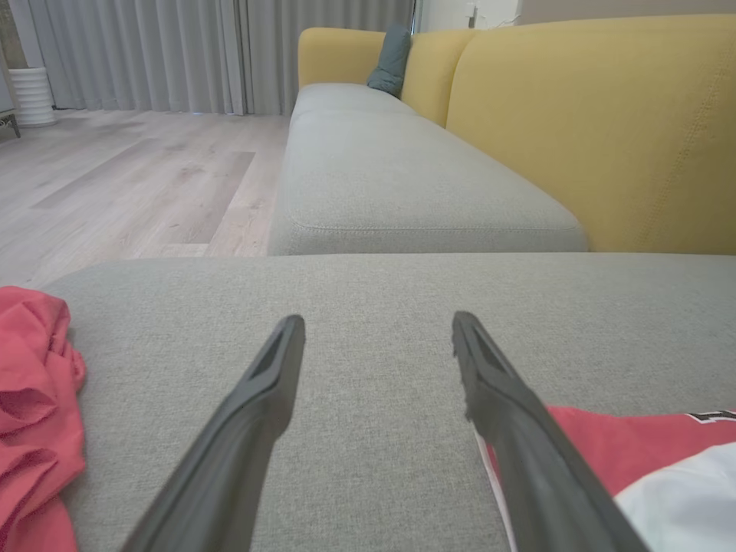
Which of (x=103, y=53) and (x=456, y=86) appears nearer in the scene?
(x=456, y=86)

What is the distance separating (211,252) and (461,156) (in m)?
0.796

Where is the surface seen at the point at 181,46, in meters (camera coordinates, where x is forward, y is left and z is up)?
(3.120, 1.530, 1.886)

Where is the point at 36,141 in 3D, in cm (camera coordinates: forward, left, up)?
(225.8, 200.4, 81.6)

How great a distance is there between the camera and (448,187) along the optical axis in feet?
2.267

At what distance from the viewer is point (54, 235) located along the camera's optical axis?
4.001 ft

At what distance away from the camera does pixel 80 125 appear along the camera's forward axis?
2.680 m

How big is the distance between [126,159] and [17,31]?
161.1 centimetres

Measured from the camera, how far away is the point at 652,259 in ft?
1.514

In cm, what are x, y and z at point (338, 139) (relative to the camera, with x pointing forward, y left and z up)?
(97.1, 7.5, 34.6)

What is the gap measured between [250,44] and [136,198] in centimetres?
231.2

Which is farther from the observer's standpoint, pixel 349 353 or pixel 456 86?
pixel 456 86

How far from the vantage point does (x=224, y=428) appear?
0.225 feet

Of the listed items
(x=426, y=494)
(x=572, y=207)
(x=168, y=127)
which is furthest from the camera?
(x=168, y=127)

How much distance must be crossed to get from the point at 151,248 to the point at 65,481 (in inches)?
45.75

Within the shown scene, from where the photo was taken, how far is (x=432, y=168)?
0.772 metres

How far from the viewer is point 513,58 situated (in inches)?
40.33

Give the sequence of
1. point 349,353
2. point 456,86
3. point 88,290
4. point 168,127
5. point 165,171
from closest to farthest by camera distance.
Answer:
point 349,353 < point 88,290 < point 456,86 < point 165,171 < point 168,127

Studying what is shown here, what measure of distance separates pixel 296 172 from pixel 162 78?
3.260m

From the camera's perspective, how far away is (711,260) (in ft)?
1.591

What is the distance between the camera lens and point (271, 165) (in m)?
2.047

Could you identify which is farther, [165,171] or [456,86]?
[165,171]

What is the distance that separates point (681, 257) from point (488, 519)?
0.493m
